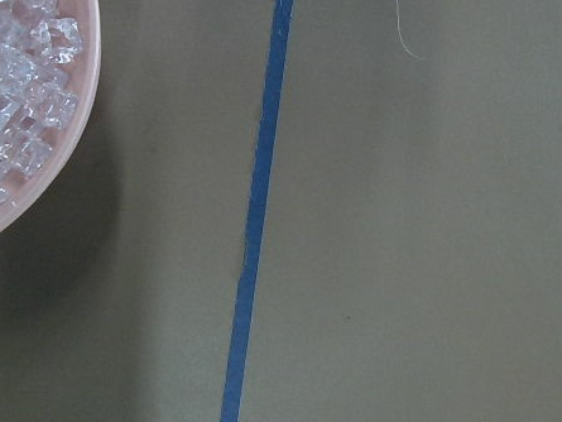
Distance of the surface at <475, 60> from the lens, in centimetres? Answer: approx. 33.5 centimetres
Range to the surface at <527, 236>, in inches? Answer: approx. 13.7 inches
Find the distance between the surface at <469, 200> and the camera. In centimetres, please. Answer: approx. 34.3 centimetres
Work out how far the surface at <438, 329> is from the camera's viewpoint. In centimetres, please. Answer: approx. 34.8 centimetres
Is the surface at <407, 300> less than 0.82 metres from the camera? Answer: yes
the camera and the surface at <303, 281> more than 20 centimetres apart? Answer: yes
